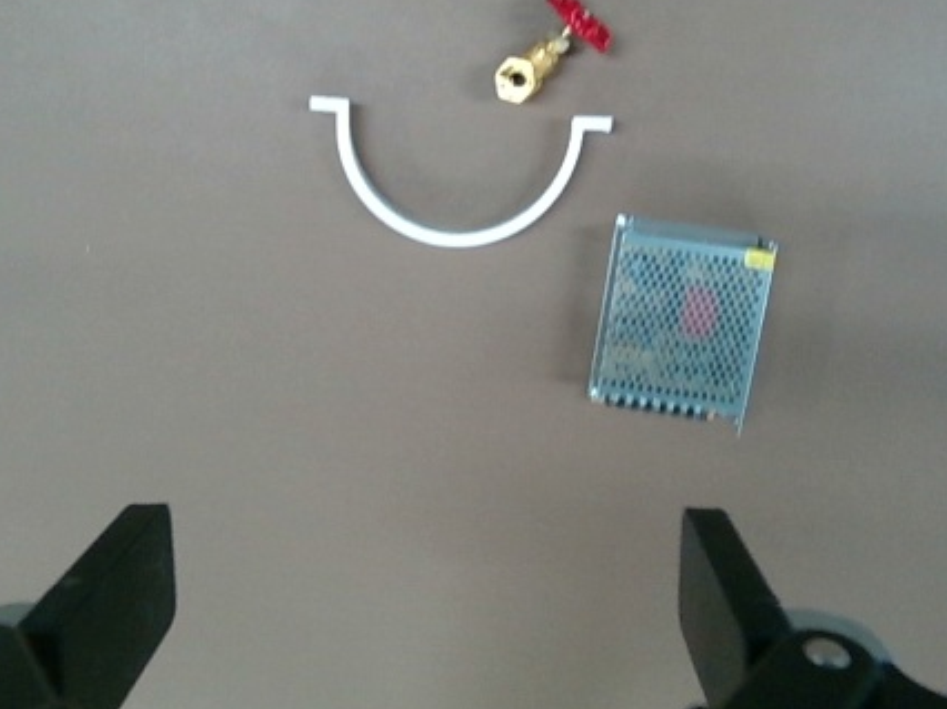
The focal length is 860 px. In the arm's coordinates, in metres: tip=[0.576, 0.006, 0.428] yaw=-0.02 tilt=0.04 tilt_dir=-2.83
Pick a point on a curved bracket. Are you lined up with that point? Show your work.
Curved bracket: pixel (452, 241)
Where the gripper would land: (493, 255)
Gap right in the picture ≈ -0.025 m
Gap up in the picture ≈ 0.012 m
Picture right, in the arm's axes = (cos(yaw), sin(yaw)) = (cos(-0.02), sin(-0.02)) = (1.000, -0.020)
Picture up, in the arm's axes = (-sin(yaw), cos(yaw)) = (0.020, 1.000)
Move = gap right × picture right + gap up × picture up = -0.025 × (1.000, -0.020) + 0.012 × (0.020, 1.000) = (-0.025, 0.013) m
Goal = tip + move = (0.576, 0.006) + (-0.025, 0.013) = (0.551, 0.019) m
Distance to move = √((-0.025)² + 0.013²) = 0.028 m
Lined up (within 0.02 m)? 0.028 ≥ 0.02, so no
